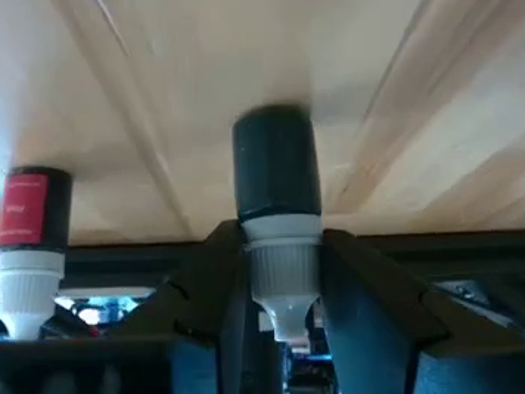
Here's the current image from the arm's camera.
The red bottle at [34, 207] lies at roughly 5.2 inches from the camera.
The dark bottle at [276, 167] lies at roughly 4.0 inches from the camera.
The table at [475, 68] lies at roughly 3.7 inches from the camera.
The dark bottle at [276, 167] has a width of 0.6 inches.
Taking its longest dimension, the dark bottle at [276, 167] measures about 2.0 inches.
